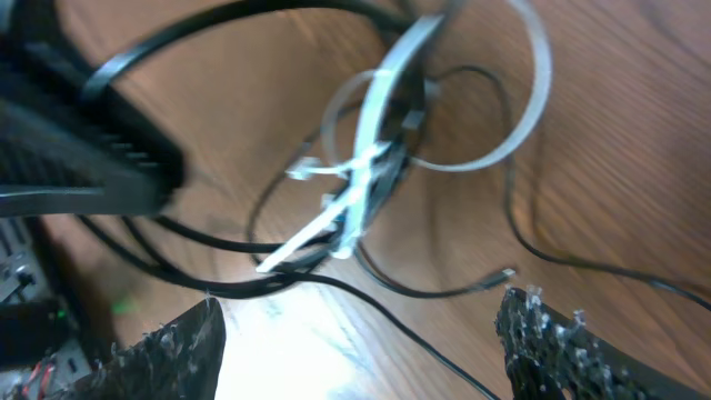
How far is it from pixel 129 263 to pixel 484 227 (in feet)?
1.222

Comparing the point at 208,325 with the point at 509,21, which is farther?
the point at 509,21

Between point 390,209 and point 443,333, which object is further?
point 390,209

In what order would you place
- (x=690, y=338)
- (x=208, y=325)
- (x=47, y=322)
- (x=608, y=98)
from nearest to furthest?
(x=208, y=325) → (x=690, y=338) → (x=608, y=98) → (x=47, y=322)

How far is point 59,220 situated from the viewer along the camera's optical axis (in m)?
0.431

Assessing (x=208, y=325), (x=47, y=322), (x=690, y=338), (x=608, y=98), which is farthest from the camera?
(x=47, y=322)

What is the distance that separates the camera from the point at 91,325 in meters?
0.384

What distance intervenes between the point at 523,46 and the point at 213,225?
1.187 feet

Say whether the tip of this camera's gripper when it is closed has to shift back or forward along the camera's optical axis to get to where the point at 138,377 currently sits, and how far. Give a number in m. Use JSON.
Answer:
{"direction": "back", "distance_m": 0.032}

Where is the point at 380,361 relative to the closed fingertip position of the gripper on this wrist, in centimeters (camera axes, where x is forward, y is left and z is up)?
(21.6, -2.5, -10.6)

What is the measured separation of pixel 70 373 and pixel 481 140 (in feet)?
1.485

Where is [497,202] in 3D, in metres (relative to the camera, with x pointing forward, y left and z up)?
(0.321, -0.129, -0.004)

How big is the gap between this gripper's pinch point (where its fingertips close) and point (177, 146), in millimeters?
72

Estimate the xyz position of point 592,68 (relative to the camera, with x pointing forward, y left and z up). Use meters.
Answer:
(0.330, -0.222, 0.120)

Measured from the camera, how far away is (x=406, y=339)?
0.311 meters

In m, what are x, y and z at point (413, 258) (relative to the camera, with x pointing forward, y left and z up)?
(0.326, -0.056, -0.054)

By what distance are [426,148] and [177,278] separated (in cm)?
28.8

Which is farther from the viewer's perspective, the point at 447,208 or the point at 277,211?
the point at 277,211

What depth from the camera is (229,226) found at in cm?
37.6

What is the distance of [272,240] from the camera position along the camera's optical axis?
36.1 centimetres

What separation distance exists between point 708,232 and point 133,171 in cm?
38.5

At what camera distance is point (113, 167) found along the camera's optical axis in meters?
0.091

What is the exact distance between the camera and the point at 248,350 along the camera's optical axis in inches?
13.38

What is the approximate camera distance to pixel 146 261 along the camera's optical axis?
1.277 feet

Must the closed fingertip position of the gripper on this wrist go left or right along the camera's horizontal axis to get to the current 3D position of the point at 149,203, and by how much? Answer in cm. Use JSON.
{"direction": "left", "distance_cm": 5.5}

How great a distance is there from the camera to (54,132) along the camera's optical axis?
3.31 inches

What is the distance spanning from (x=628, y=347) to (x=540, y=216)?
11.6 cm
